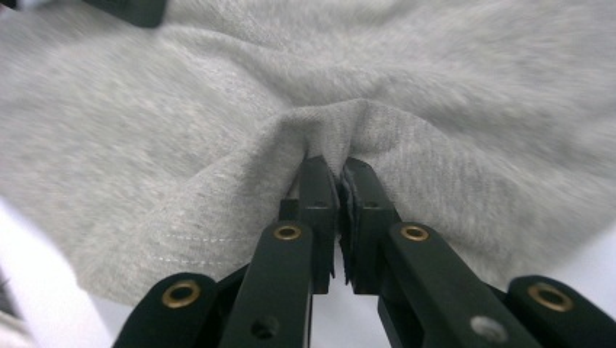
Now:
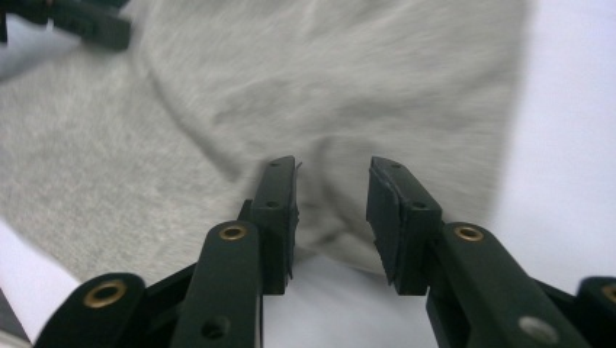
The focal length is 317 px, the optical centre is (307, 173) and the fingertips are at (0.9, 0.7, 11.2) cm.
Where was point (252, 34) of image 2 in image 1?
[312, 4]
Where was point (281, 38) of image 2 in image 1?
[349, 13]
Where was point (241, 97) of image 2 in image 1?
[300, 91]
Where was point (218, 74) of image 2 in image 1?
[272, 59]
